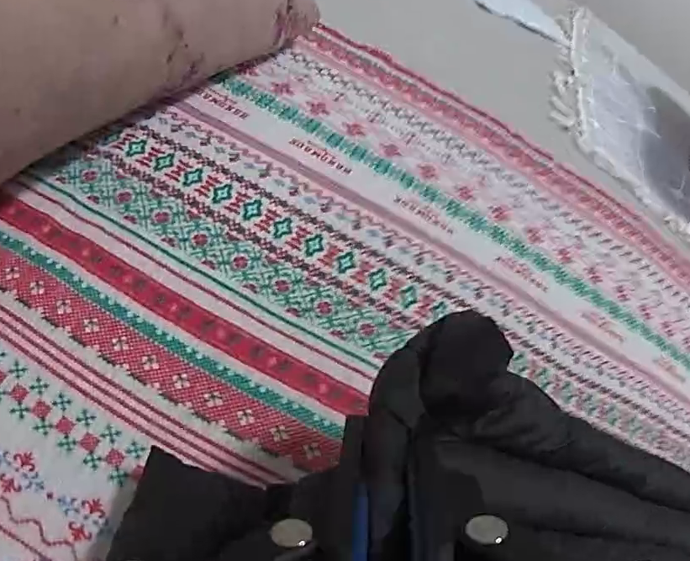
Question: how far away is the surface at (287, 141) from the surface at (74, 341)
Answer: ~0.170 metres

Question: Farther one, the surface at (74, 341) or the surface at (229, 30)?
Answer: the surface at (229, 30)

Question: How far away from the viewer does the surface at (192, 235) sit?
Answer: ~0.230 metres

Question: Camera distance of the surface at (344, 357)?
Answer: ~0.221 metres

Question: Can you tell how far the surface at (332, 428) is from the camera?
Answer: ~0.199 metres

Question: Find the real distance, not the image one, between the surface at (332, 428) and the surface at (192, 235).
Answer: ~0.106 metres

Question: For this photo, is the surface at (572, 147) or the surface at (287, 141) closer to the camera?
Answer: the surface at (287, 141)

